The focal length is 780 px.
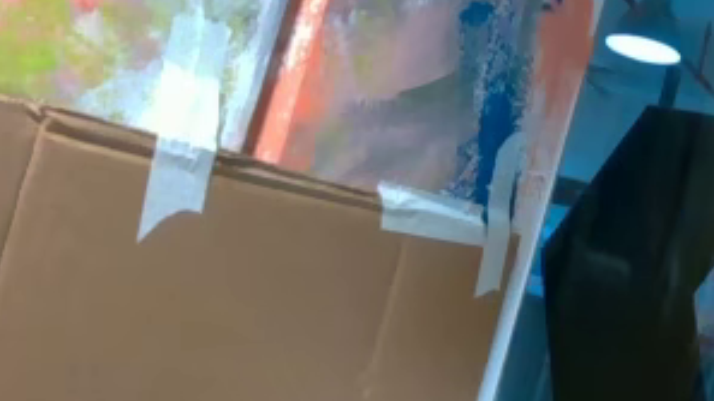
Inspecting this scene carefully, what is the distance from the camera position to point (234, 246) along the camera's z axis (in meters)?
0.645

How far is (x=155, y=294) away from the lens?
1.985 feet

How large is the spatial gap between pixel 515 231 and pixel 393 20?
1.097 ft

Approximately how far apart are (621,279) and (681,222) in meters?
0.101

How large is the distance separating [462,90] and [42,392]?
479mm

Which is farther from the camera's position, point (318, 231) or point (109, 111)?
point (318, 231)

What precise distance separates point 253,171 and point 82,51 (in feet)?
0.527

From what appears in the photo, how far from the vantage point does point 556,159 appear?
980mm

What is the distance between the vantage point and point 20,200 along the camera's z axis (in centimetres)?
52.2

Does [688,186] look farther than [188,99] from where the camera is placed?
Yes

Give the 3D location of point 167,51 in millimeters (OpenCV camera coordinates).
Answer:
(-130, -106, 580)

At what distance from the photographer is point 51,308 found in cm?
55.2

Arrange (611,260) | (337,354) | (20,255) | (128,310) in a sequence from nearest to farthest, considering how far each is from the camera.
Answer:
1. (20,255)
2. (128,310)
3. (337,354)
4. (611,260)

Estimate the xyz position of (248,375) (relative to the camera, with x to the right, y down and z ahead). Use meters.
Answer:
(-0.087, 0.147, 0.683)

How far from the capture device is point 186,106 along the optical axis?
59.9 cm

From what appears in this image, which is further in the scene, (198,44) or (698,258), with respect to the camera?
(698,258)

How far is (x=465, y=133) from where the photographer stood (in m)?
0.839

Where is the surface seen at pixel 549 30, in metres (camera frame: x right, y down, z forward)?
(0.232, -0.206, 0.914)

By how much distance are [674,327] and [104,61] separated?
25.94 inches

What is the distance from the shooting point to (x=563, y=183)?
984 mm

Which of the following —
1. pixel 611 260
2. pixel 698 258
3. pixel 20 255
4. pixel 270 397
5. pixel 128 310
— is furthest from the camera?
pixel 611 260

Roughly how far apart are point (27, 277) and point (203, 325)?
14.5cm

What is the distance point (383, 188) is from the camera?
763 mm
